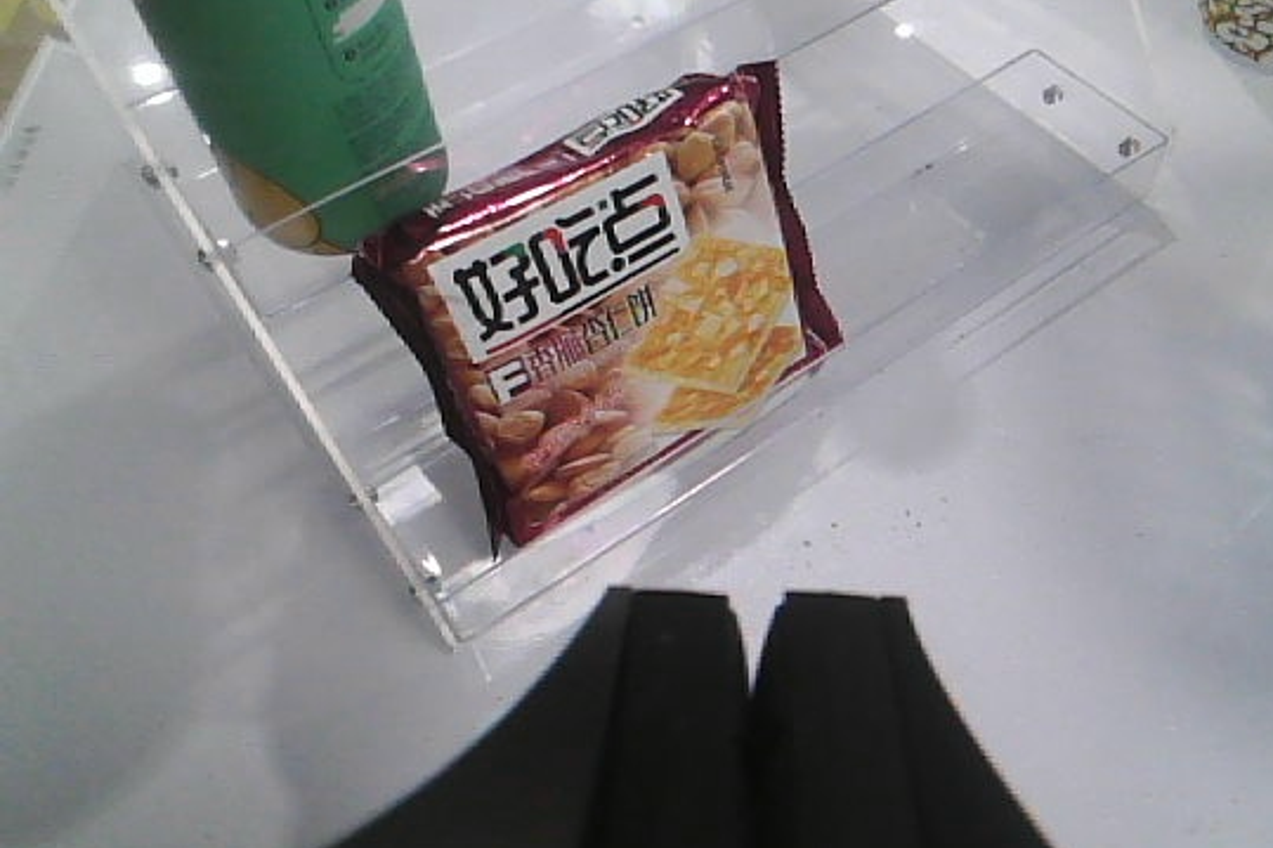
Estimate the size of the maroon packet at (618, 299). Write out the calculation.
True size ≈ 13.6 cm
Opposite edges: (436, 394), (795, 209)
Size in the image = √((795 - 436)² + (394 - 209)²) = 404 px
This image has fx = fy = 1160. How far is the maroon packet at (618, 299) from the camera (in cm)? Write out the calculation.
Distance = focal length × true size / size in the image = 1160 × 13.6 / 404 = 39.0 cm
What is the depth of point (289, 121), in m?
0.320
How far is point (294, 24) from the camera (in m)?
0.299
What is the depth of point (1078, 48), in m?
0.571
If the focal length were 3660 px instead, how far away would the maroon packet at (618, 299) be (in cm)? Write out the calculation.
Distance = focal length × true size / size in the image = 3660 × 13.6 / 404 = 123.2 cm
